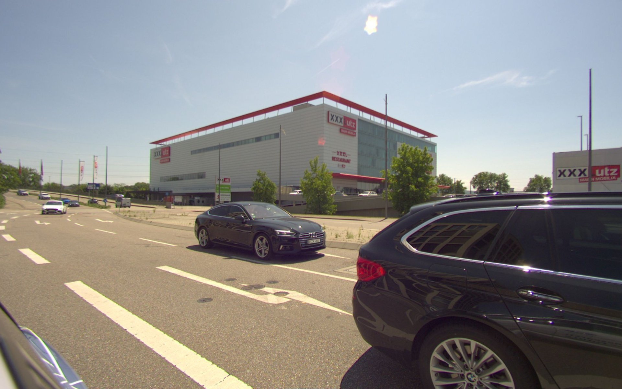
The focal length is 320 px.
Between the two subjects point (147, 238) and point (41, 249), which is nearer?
point (41, 249)

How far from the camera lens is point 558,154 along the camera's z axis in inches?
1186

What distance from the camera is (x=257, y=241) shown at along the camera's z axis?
7.84 metres

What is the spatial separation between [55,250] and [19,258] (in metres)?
1.42

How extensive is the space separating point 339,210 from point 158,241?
34.1 metres

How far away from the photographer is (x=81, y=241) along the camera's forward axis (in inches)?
466

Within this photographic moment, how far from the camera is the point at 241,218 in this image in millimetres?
8296

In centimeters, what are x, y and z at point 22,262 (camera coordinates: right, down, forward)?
(-687, 161, 782)

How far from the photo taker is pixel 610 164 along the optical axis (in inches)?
1083

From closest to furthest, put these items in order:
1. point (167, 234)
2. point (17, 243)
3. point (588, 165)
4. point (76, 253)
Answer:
point (76, 253), point (17, 243), point (167, 234), point (588, 165)

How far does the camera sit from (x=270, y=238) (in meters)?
7.63

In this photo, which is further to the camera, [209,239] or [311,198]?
[311,198]

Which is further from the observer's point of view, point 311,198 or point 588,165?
point 311,198

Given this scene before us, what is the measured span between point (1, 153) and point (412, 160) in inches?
2751

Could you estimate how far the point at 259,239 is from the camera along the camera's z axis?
307 inches

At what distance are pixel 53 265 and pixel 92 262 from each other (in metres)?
0.80

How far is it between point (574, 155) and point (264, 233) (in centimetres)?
3347

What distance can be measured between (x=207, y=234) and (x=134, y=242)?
3.41 metres

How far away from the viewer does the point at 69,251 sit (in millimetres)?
9264

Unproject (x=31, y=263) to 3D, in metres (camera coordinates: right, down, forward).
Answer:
(-6.42, 1.60, 7.56)

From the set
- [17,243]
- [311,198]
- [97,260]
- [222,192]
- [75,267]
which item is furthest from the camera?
[222,192]

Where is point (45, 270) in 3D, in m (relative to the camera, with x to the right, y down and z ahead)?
(-5.49, 1.57, 6.81)

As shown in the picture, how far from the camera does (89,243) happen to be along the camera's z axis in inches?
432
